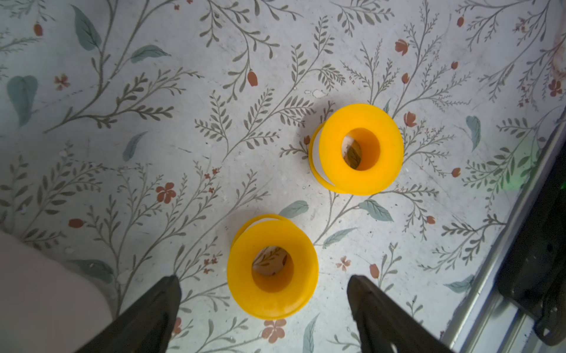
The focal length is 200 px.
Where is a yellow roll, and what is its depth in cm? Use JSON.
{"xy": [270, 297], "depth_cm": 12.5}
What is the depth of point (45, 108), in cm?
13.1
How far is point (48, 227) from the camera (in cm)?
12.9
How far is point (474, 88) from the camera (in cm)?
16.4
